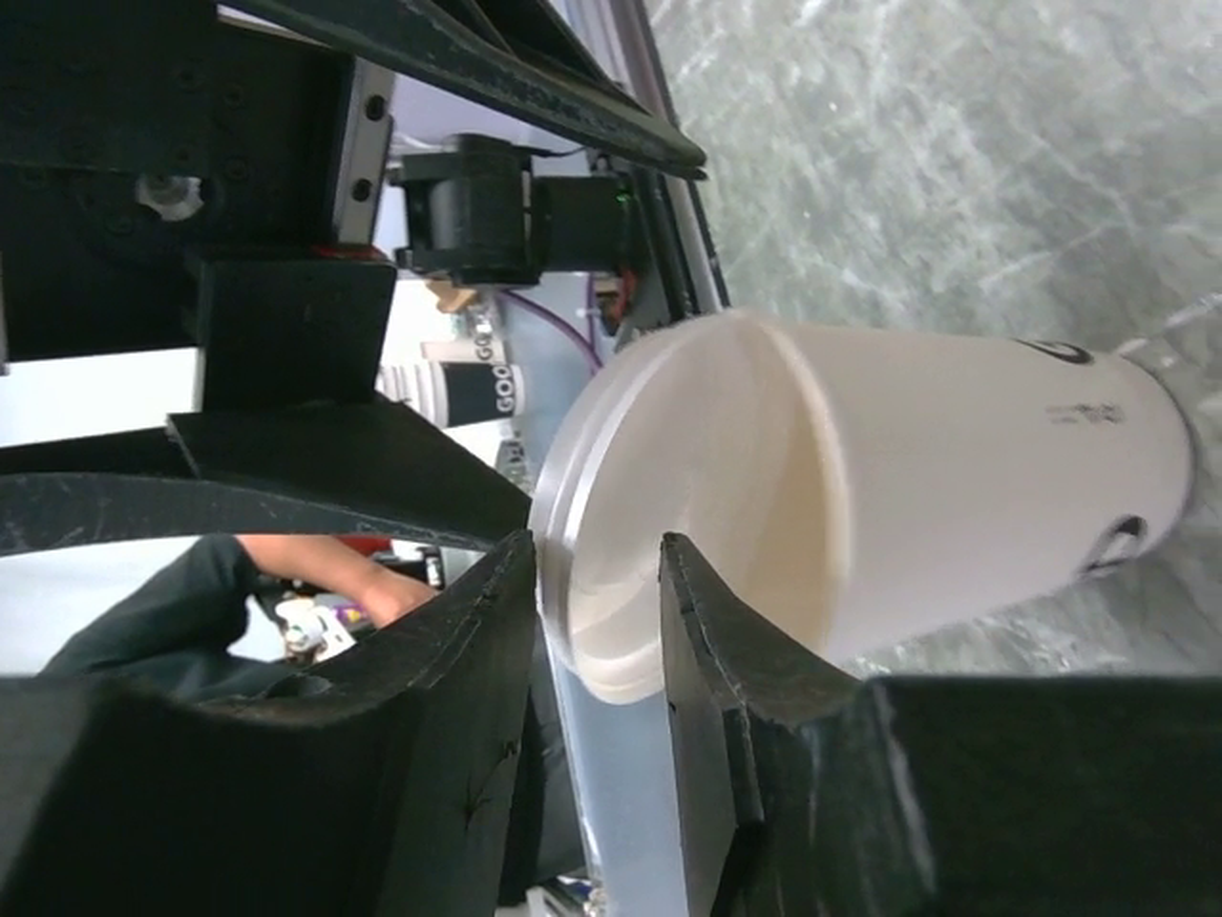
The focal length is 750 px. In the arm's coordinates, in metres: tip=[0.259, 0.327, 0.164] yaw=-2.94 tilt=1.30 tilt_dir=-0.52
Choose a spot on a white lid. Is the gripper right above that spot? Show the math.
White lid: at (680, 440)
Going straight down, the gripper lands at: (613, 545)
Gap right in the image ≈ 0.006 m
Gap up in the image ≈ 0.022 m
Image right, in the arm's axes = (cos(yaw), sin(yaw)) = (cos(-2.94), sin(-2.94)) = (-0.980, -0.200)
Image up, in the arm's axes = (-sin(yaw), cos(yaw)) = (0.200, -0.980)
Move = gap right × image right + gap up × image up = 0.006 × (-0.980, -0.200) + 0.022 × (0.200, -0.980) = (-0.001, -0.023) m
Goal = tip + move = (0.259, 0.327) + (-0.001, -0.023) = (0.258, 0.304) m
Length of the move = √((-0.001)² + (-0.023)²) = 0.023 m
Lined up (within 0.02 m)? 0.023 ≥ 0.02, so no
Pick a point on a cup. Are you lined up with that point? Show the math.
Cup: at (884, 486)
Going straight down, the gripper lands at: (613, 545)
Gap right in the image ≈ 0.032 m
Gap up in the image ≈ 0.016 m
Image right, in the arm's axes = (cos(yaw), sin(yaw)) = (cos(-2.94), sin(-2.94)) = (-0.980, -0.200)
Image up, in the arm's axes = (-sin(yaw), cos(yaw)) = (0.200, -0.980)
Move = gap right × image right + gap up × image up = 0.032 × (-0.980, -0.200) + 0.016 × (0.200, -0.980) = (-0.028, -0.022) m
Goal = tip + move = (0.259, 0.327) + (-0.028, -0.022) = (0.231, 0.305) m
Length of the move = √((-0.028)² + (-0.022)²) = 0.036 m
Lined up (within 0.02 m)? 0.036 ≥ 0.02, so no
